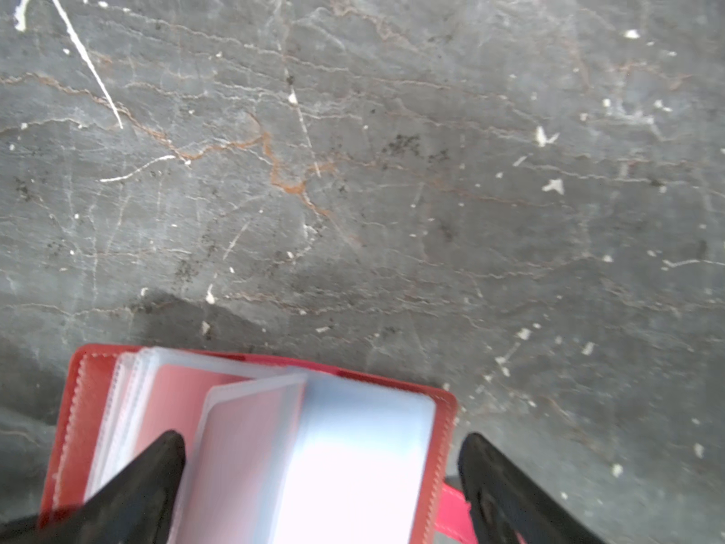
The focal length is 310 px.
Which is at less depth: pixel (516, 69) or pixel (15, 352)?

pixel (15, 352)

What is the true 3D distance from pixel (124, 524) to pixel (219, 104), in inches? Leave out the unit.

5.6

Estimate the distance from the camera to pixel (43, 287). [inches] Leave out the unit.

4.5

Is it the case that pixel (219, 104) lies farther from the camera than pixel (124, 524)?

yes

